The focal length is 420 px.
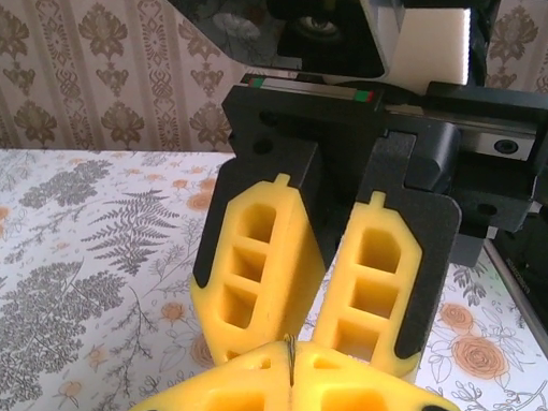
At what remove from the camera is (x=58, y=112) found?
66.1cm

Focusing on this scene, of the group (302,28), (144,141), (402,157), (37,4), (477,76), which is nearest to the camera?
(302,28)

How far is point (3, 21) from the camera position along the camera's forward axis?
591 mm

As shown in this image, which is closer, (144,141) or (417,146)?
(417,146)

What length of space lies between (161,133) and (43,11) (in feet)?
0.741

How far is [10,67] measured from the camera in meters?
0.626

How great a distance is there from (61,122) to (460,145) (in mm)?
685

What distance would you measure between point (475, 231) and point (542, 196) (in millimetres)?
245

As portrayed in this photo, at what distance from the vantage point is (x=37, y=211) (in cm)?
49.1

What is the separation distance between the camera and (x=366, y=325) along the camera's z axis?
0.323 ft

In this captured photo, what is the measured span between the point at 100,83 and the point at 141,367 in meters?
0.469

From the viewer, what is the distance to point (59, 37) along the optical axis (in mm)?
598

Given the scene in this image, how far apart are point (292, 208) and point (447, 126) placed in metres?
0.045

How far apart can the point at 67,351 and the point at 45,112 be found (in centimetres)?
47.0

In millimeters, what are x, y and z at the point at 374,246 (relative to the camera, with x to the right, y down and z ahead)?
(26, 10, 107)

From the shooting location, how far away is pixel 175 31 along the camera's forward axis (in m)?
0.584

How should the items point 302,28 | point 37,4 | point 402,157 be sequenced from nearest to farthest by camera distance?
point 302,28 → point 402,157 → point 37,4

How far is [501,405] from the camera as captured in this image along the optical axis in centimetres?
28.2

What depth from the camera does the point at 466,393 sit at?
29.0 cm

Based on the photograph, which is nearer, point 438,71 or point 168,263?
point 438,71

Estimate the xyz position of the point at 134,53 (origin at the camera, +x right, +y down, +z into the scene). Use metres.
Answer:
(-0.199, -0.219, 0.603)

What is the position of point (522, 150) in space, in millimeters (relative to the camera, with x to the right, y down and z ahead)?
(67, -15, 110)

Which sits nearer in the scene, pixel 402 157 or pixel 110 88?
pixel 402 157
